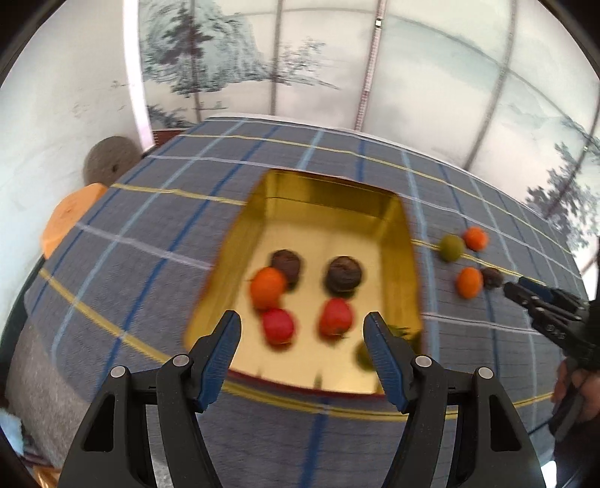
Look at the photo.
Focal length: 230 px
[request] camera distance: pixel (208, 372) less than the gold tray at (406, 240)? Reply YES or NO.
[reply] YES
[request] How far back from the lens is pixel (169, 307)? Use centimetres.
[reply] The camera is 20.1cm from pixel (169, 307).
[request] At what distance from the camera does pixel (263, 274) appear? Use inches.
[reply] Maybe 7.6in.
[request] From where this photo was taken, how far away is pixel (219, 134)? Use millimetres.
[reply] Somewhere near 459mm.
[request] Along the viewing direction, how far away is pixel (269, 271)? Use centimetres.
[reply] It's about 19.6cm away.
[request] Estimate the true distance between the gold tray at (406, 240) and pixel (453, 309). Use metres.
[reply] Roughly 0.105m.
